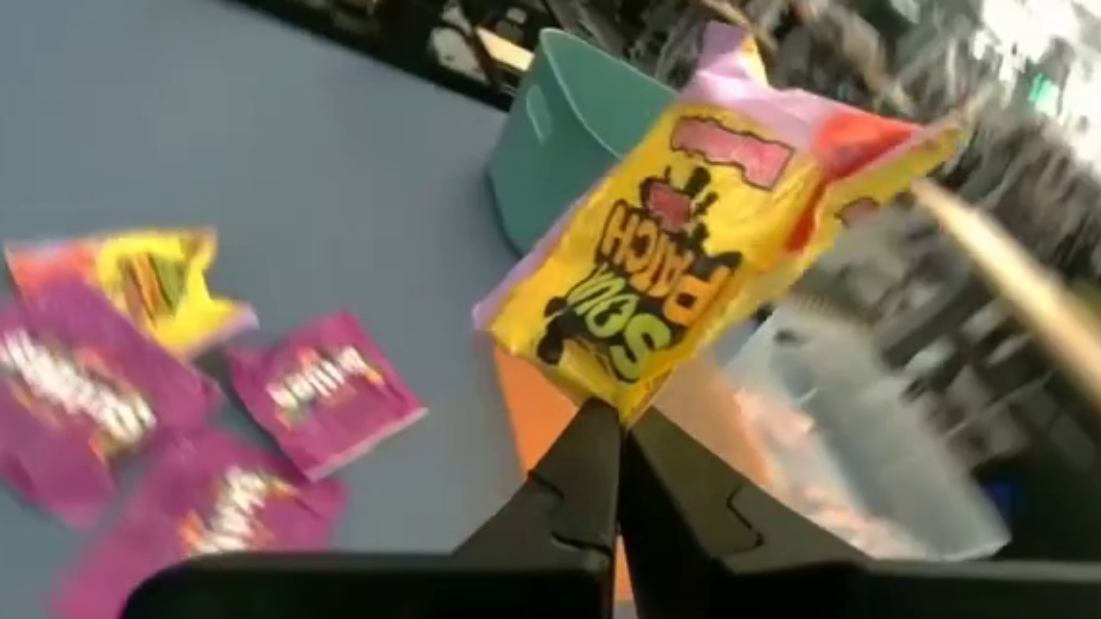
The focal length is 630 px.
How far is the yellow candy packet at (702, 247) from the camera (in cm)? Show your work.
Actual size ~ 6.8 cm
Opposite edges: (576, 399), (826, 100)
Size in pixels = sqrt((826 - 576)**2 + (399 - 100)**2) = 390 px
Depth = focal length * actual size / size in pixels = 630 * 6.8 / 390 = 11.0 cm
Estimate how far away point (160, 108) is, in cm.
35.9
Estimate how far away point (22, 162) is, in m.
0.289
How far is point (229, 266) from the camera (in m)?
0.317
